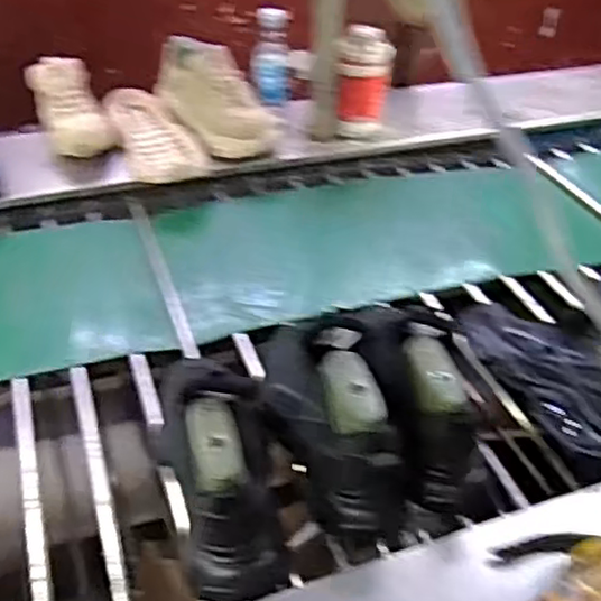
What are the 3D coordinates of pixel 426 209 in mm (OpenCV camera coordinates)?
(249, -180, 1519)

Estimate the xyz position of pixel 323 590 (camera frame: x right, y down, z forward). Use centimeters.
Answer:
(2.1, 26.1, 68.8)

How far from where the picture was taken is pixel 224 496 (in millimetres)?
695

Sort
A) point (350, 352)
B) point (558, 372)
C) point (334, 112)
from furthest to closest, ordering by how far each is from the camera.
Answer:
point (334, 112) > point (558, 372) > point (350, 352)

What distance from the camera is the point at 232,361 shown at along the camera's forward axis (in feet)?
3.53

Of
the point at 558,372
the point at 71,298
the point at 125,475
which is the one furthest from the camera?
the point at 125,475

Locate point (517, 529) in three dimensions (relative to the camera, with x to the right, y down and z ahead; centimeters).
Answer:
(22.3, 23.6, 78.0)

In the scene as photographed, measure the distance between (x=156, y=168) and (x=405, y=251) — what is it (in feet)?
1.57

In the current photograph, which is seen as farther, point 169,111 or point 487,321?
point 169,111

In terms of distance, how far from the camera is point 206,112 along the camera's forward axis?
5.134ft

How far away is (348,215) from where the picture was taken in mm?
1482

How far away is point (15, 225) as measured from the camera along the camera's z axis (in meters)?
1.34

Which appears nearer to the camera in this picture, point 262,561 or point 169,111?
point 262,561

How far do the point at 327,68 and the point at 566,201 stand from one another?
544 millimetres

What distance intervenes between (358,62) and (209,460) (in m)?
1.02

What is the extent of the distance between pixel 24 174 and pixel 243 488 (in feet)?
3.14

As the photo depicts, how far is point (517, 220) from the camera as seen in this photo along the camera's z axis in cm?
149.6

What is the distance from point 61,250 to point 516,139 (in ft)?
3.38

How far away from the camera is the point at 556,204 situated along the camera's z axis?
5.032 feet

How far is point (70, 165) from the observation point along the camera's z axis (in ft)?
4.85

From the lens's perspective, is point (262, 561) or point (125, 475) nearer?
point (262, 561)

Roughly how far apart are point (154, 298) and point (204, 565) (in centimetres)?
51.2

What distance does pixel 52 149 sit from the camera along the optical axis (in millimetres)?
1437
